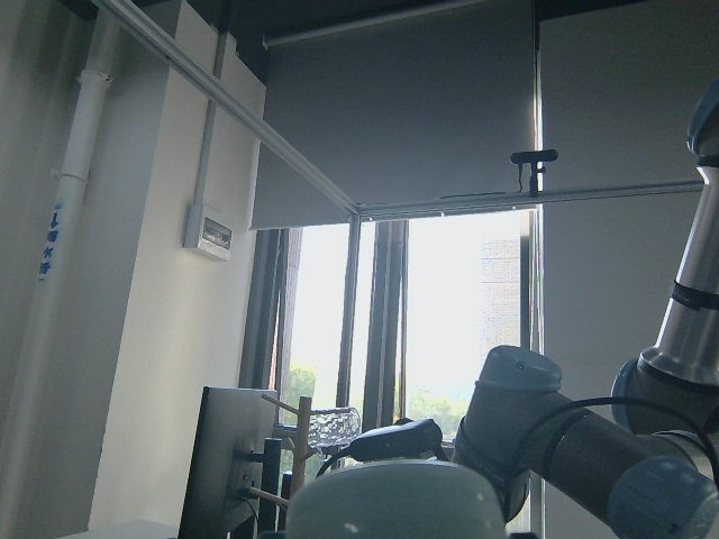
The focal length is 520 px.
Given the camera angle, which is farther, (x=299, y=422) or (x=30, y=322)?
(x=30, y=322)

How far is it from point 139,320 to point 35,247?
66.3 centimetres

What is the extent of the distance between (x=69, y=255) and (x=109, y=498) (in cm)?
111.1

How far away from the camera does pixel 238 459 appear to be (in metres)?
1.192

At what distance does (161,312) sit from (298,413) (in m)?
1.737

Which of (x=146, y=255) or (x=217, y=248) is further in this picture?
(x=217, y=248)

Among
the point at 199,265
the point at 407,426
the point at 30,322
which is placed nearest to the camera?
the point at 407,426

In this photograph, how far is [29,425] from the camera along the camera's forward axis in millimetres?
2251

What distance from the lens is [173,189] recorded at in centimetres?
265.0

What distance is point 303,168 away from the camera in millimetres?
1369

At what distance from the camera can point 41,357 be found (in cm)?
231.6

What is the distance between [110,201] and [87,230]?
182 mm

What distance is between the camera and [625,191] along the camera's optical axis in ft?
4.465

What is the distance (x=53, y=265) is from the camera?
2.393m

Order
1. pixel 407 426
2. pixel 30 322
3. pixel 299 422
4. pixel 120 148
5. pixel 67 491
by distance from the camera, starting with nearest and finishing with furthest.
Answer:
pixel 407 426 < pixel 299 422 < pixel 67 491 < pixel 30 322 < pixel 120 148

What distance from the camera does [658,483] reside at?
392 mm

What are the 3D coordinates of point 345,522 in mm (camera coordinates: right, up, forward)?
(-3, -54, 113)

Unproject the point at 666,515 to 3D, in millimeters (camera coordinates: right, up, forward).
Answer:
(221, -176, 375)

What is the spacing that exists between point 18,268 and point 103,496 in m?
1.162

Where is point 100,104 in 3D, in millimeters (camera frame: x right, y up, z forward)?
(-1315, 850, 2644)

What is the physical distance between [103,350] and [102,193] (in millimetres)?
780

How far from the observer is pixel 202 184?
9.242 ft
